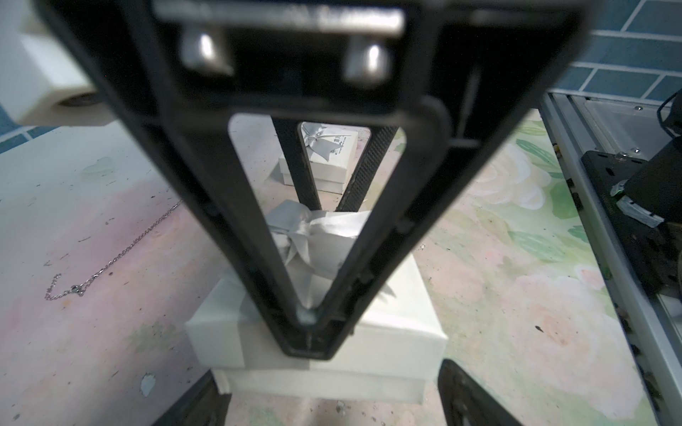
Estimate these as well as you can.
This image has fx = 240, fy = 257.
- Compare the depth of the surface at <91, 226> and the surface at <205, 400>; which is closer to the camera?
= surface at <205, 400>
- Find the depth of the surface at <135, 207>. In centimeters, please. Digits only.
= 25.2
- How far off is the surface at <616, 240> from whoever took this picture? In centimeters, please. Digits only.
= 22.6
- How far from the camera would you say the surface at <80, 258> is? In centimeters, please. Digits only.
= 21.2
- What's the camera depth reading for the surface at <105, 397>? In centimeters, please. Digits only.
= 14.8
- Is the separation between the surface at <564, 142> and the camera under 20 centimetres?
= No
